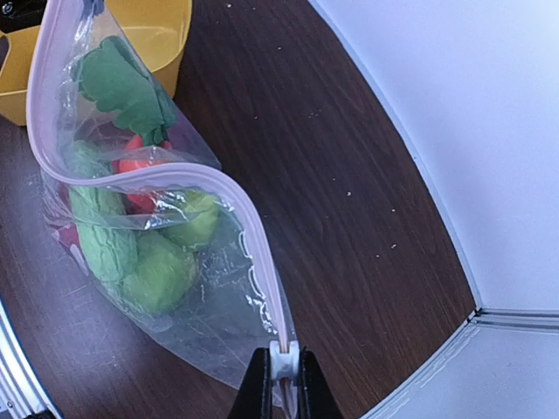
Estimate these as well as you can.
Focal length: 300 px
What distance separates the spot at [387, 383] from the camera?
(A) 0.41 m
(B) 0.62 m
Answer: A
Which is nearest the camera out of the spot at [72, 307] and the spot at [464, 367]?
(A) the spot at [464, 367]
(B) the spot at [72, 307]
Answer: B
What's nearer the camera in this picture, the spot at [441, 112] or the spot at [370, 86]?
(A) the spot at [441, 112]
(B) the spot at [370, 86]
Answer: A
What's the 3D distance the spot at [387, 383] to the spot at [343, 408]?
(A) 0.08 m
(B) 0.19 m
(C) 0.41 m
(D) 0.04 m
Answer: A
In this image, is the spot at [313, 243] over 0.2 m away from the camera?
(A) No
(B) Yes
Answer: B
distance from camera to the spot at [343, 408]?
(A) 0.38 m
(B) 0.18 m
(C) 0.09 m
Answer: A
